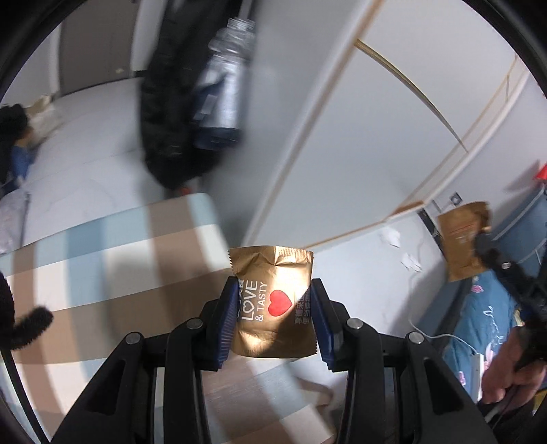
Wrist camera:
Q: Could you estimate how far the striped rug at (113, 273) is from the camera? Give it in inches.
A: 7.3
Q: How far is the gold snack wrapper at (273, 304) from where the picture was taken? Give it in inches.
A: 4.2
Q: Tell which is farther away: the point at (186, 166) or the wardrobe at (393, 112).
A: point at (186, 166)
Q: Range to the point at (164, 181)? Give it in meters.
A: 0.414
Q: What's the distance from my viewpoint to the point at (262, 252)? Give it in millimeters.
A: 115
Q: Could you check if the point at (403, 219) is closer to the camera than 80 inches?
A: yes
